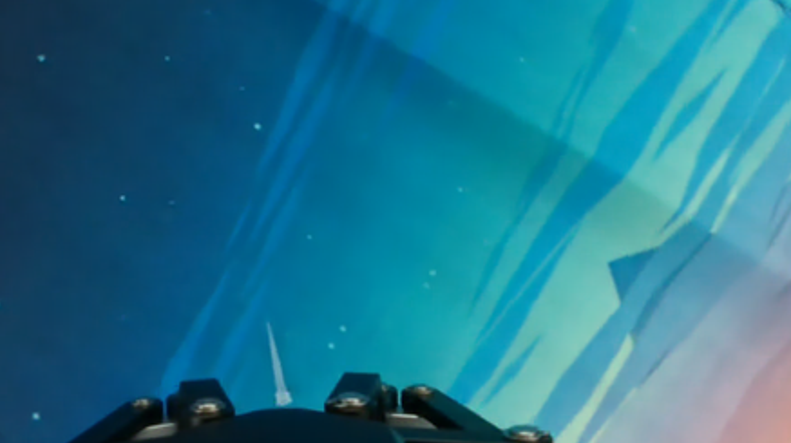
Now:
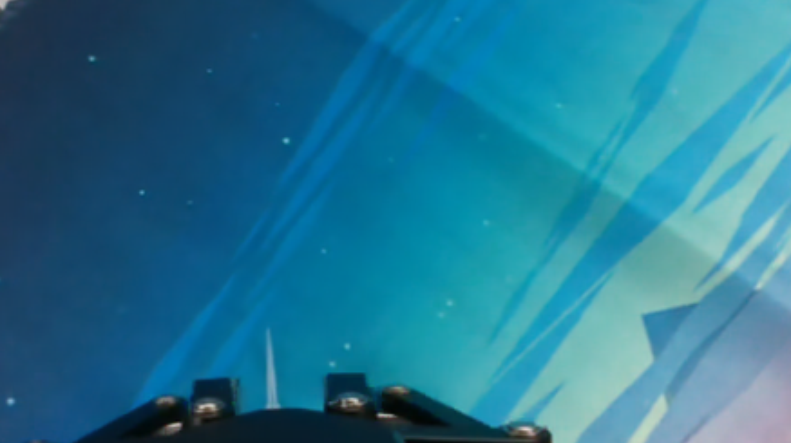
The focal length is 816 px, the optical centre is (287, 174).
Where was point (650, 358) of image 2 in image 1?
[617, 303]
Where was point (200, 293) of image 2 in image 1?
[195, 293]
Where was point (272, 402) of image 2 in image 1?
[279, 386]
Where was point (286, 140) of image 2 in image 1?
[257, 126]
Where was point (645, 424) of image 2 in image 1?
[614, 362]
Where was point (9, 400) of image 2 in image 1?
[33, 415]
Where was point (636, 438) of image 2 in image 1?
[606, 375]
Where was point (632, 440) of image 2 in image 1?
[603, 377]
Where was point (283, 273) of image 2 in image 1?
[272, 264]
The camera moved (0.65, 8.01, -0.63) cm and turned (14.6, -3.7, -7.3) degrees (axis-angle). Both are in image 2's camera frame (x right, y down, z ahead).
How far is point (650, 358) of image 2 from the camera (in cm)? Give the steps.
In image 1: (617, 303)
Lens distortion: small
Without the rotation = (617, 303) rotated by (-14.6, 3.7, 7.3) degrees = (676, 589)
Parallax in y = 589 − 358 = 231 px
Pixels from centre = 589 − 174 = 415 px
Depth = (focal length × move down − pixels from centre × move ahead) ÷ parallax = (816 × 8.01 − 415 × (-0.63)) ÷ 231 = (6536.16 − (-261.45)) ÷ 231 = 6797.61 ÷ 231 = 29.4 cm
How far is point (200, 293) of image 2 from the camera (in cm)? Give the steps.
In image 1: (195, 293)
Lens distortion: small
Without the rotation = (195, 293) rotated by (-14.6, 3.7, 7.3) degrees = (214, 506)
Parallax in y = 506 − 293 = 213 px
Pixels from centre = 506 − 174 = 332 px
Depth = (focal length × move down − pixels from centre × move ahead) ÷ parallax = (816 × 8.01 − 332 × (-0.63)) ÷ 213 = (6536.16 − (-209.16)) ÷ 213 = 6745.32 ÷ 213 = 31.7 cm
